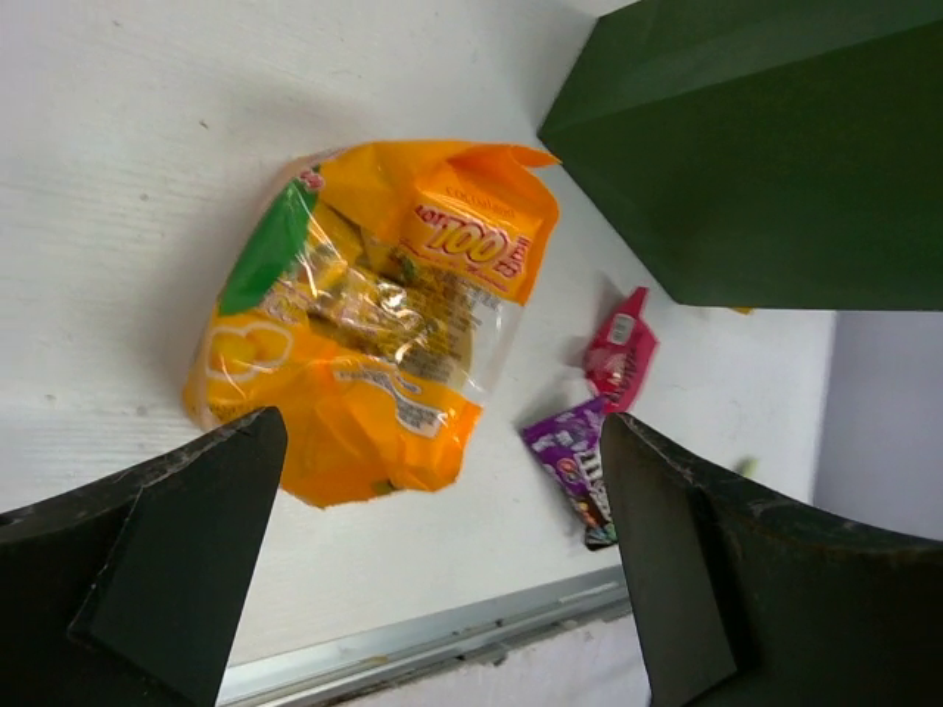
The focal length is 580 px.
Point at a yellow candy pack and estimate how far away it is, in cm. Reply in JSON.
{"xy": [374, 295], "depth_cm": 22.9}
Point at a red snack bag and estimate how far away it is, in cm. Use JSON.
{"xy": [616, 360], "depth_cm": 43.2}
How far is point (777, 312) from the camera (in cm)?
62.7
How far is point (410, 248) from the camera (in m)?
0.22
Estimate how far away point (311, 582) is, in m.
0.32
